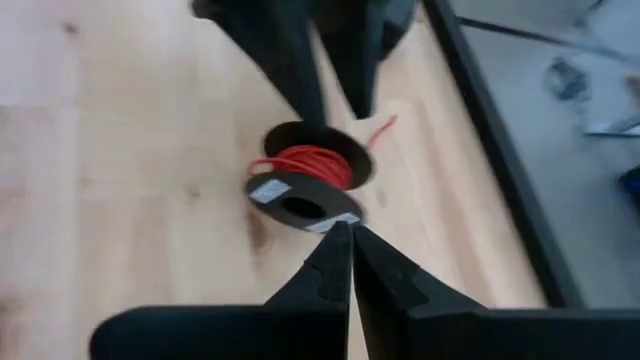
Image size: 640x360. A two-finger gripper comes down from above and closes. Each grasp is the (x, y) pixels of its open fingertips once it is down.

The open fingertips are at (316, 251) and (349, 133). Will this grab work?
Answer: Yes

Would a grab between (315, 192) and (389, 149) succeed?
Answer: No

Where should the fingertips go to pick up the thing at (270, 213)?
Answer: [[309, 114], [316, 247]]

